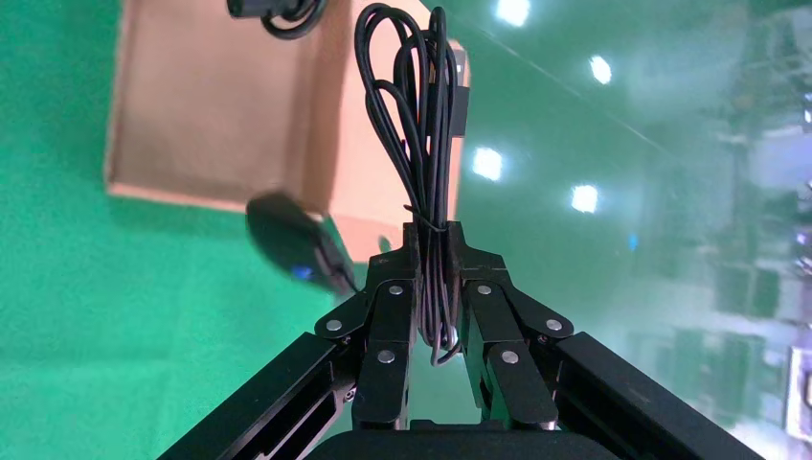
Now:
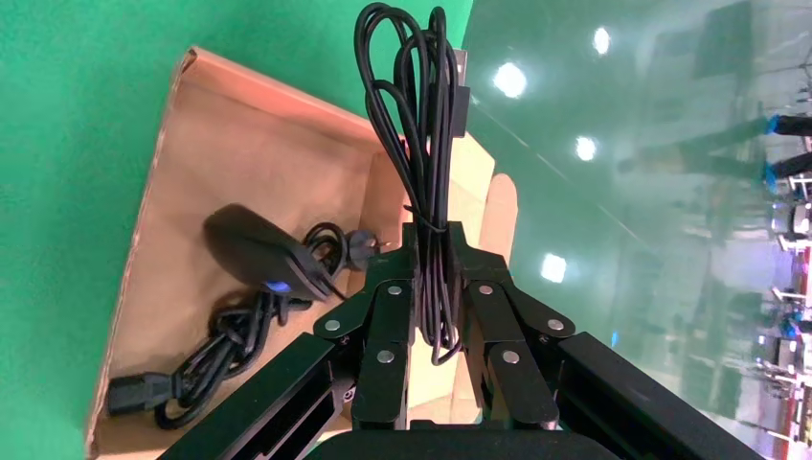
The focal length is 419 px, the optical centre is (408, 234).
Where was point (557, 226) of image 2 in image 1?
[525, 78]
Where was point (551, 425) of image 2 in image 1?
on the gripper
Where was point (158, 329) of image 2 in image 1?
[178, 135]
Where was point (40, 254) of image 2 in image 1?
[84, 72]
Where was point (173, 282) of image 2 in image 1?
[183, 100]
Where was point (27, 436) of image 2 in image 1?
[103, 203]
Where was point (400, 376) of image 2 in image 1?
on the gripper
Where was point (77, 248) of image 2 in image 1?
[108, 70]
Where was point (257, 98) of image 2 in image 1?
out of view
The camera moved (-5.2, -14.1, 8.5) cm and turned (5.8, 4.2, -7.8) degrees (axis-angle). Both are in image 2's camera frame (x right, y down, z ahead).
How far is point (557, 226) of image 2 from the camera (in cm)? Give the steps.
Same point in image 1: (525, 78)
Lens distortion: small
Without the rotation = (525, 78) rotated by (-5.8, -4.2, 7.8) degrees = (506, 141)
Shift in y = 141 - 226 = -85 px
Pixels from centre = 141 - 234 = -93 px
Depth = (focal length * move down - pixels from centre * move ahead) / shift = (419 * (-14.1) - (-93) * 8.5) / (-85) = (-5907.9 - (-790.5)) / (-85) = -5117.4 / (-85) = 60.2 cm
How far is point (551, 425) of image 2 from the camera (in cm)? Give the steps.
Same point in image 1: it moves with the camera, so can't triangulate
Estimated depth ≈ 7.3 cm
